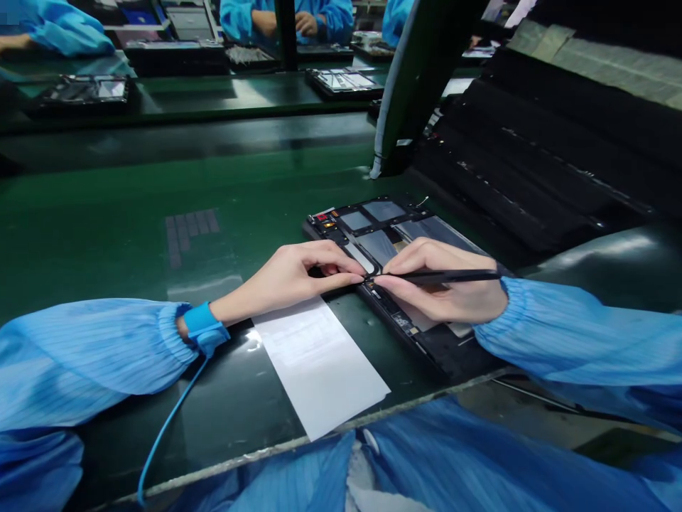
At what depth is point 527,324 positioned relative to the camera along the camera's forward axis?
16.9 centimetres

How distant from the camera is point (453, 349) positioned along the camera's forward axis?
0.616 ft

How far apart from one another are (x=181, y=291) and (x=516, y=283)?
0.31m

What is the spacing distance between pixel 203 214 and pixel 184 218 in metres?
0.03

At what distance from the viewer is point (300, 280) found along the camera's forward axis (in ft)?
0.59

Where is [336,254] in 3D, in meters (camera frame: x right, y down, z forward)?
(-0.004, -0.001, 0.201)

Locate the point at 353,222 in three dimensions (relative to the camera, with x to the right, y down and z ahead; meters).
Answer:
(0.014, -0.052, 0.267)

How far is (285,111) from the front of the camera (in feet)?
2.07

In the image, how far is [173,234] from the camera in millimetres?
261

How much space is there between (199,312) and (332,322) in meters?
0.12

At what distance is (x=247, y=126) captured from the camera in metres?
0.84

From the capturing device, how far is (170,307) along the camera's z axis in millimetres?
163

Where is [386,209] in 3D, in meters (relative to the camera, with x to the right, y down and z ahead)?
(0.057, -0.078, 0.287)

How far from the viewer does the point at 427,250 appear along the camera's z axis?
15.1 cm

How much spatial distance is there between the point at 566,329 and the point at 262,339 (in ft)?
0.75

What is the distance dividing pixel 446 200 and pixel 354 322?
25.6cm

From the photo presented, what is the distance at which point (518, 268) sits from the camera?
288 mm

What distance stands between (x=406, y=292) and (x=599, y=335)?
129 millimetres
